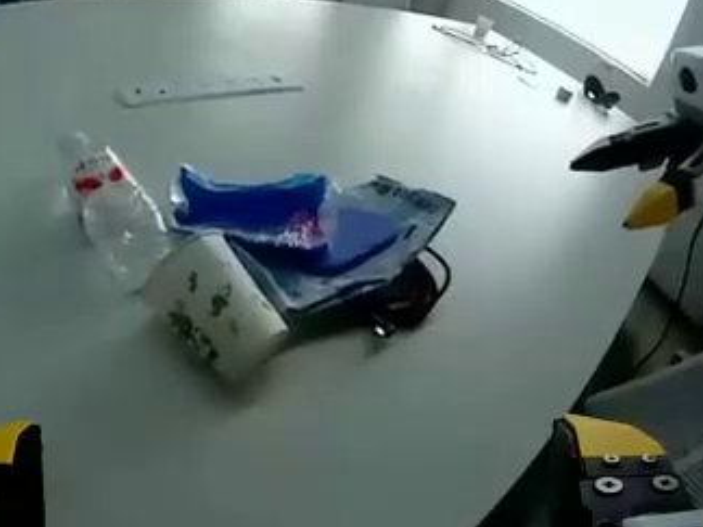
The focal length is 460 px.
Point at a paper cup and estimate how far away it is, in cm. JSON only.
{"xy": [200, 287], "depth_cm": 27.4}
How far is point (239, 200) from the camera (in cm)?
37.8
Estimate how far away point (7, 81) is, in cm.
52.6
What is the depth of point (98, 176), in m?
0.335
